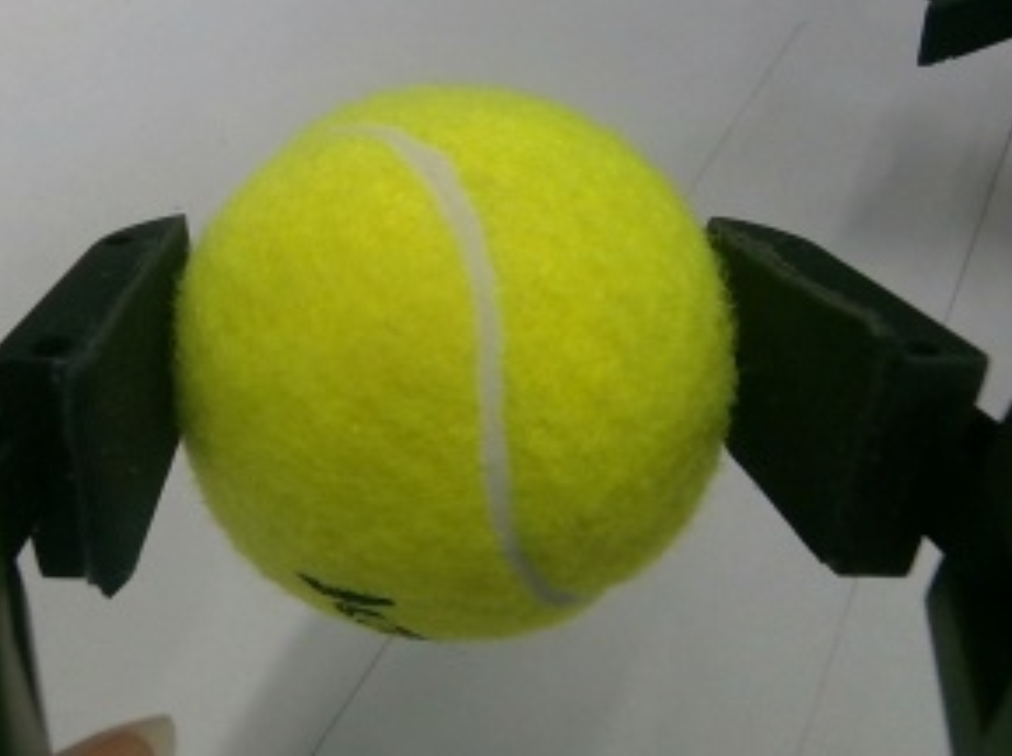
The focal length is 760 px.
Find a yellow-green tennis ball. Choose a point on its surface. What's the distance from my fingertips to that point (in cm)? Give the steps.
Where the fingertips would meet: at (429, 303), depth ~ 10.8 cm
Yellow-green tennis ball: at (460, 372), depth ~ 7.6 cm
Forward = object depth - fingertip depth = 7.6 - 10.8 = -3.2 cm
Right of the fingertips ~ 0.2 cm
Down from the fingertips ~ 0.8 cm
Total distance = sqrt(forward**2 + right**2 + down**2) = sqrt((-3.2)**2 + 0.2**2 + 0.8**2) = 3.3 cm
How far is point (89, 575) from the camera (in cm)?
8.3
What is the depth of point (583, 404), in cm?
7.7
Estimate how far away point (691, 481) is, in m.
0.088
